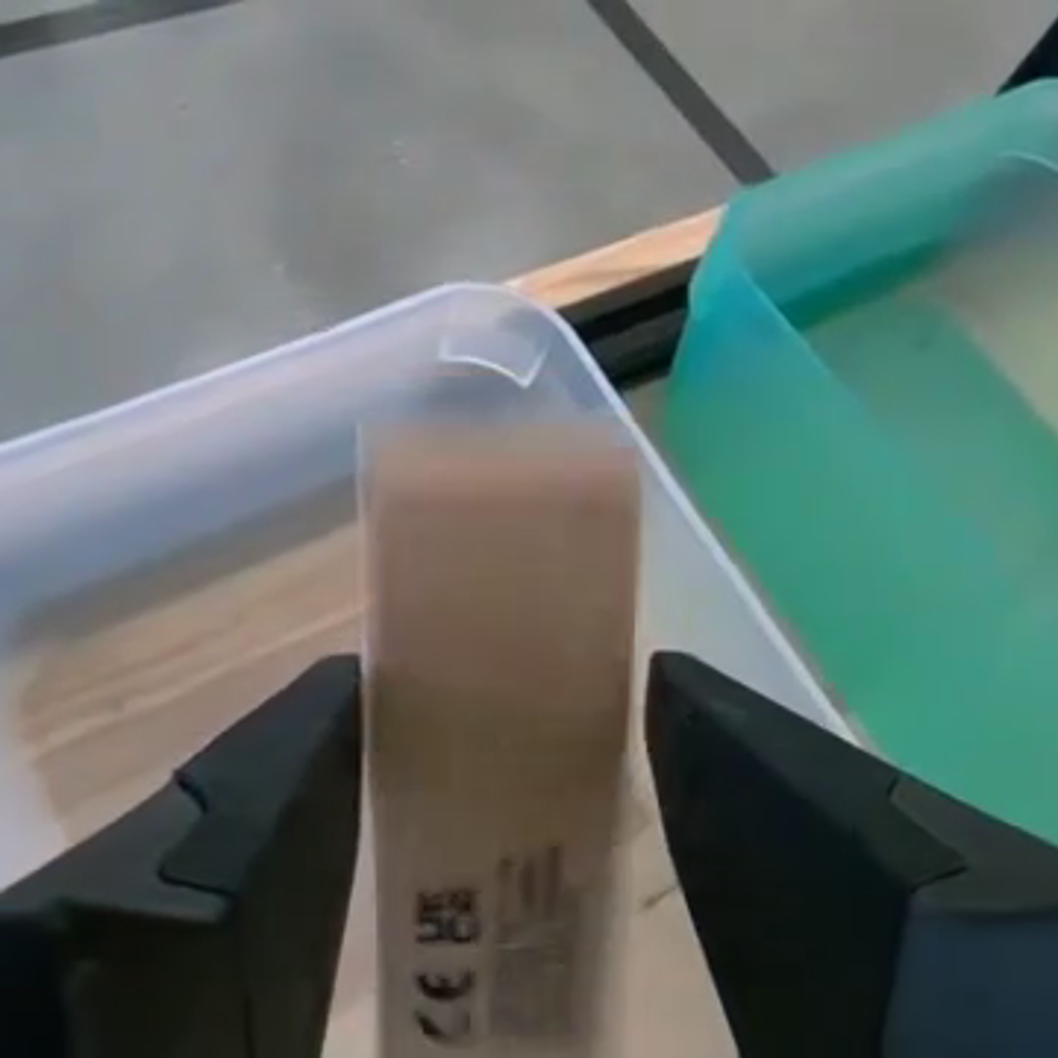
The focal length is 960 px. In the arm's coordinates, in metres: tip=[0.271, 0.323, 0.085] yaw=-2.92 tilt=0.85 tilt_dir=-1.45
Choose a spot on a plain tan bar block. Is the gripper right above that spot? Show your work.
Plain tan bar block: at (495, 648)
Going straight down, the gripper lands at: (518, 703)
Error right in the picture ≈ -0.005 m
Error up in the picture ≈ 0.001 m
Picture right, in the arm's axes = (cos(yaw), sin(yaw)) = (cos(-2.92), sin(-2.92)) = (-0.976, -0.220)
Picture up, in the arm's axes = (-sin(yaw), cos(yaw)) = (0.220, -0.976)
Move = error right · picture right + error up · picture up = -0.005 · (-0.976, -0.220) + 0.001 · (0.220, -0.976) = (0.005, 0.000) m
New position = tip + move = (0.271, 0.323) + (0.005, 0.000) = (0.276, 0.323) m
Length of the move = √(0.005² + 0.000²) = 0.005 m
Lined up (within 0.02 m)? 0.005 < 0.02, so yes
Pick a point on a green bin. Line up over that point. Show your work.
Green bin: at (1012, 442)
Going straight down, the gripper lands at: (518, 703)
Error right in the picture ≈ 0.159 m
Error up in the picture ≈ 0.110 m
Picture right, in the arm's axes = (cos(yaw), sin(yaw)) = (cos(-2.92), sin(-2.92)) = (-0.976, -0.220)
Picture up, in the arm's axes = (-sin(yaw), cos(yaw)) = (0.220, -0.976)
Move = error right · picture right + error up · picture up = 0.159 · (-0.976, -0.220) + 0.110 · (0.220, -0.976) = (-0.131, -0.142) m
New position = tip + move = (0.271, 0.323) + (-0.131, -0.142) = (0.140, 0.181) m
Length of the move = √((-0.131)² + (-0.142)²) = 0.193 m
Already lined up (within 0.02 m)? 0.193 ≥ 0.02, so no
